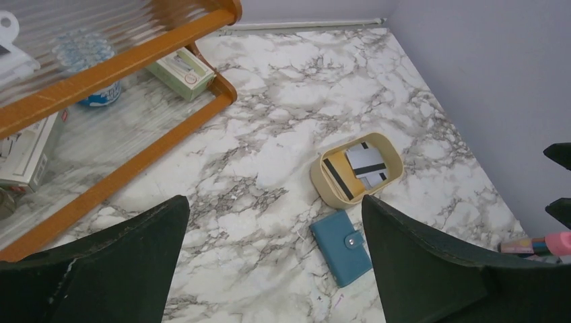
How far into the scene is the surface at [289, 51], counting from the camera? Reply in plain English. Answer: The surface at [289, 51] lies at roughly 62.1 cm from the camera.
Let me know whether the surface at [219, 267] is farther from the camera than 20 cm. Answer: yes
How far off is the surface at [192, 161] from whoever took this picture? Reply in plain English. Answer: The distance from the camera to the surface at [192, 161] is 43.2 cm.
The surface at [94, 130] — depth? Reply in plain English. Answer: By my estimate, the surface at [94, 130] is 39.1 cm from the camera.
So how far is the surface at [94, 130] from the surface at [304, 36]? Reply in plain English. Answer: Straight-line distance, the surface at [94, 130] to the surface at [304, 36]: 47.4 cm.
